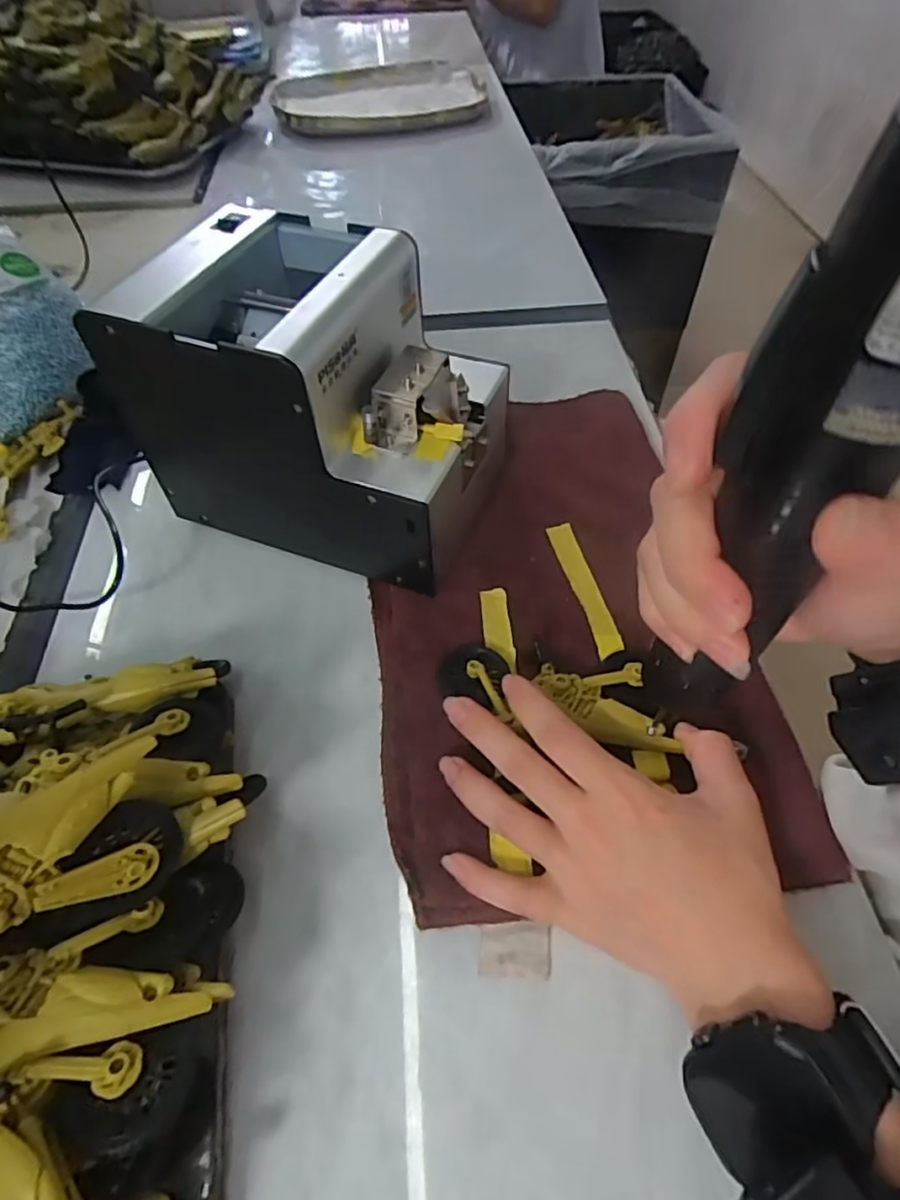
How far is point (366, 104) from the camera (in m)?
0.845
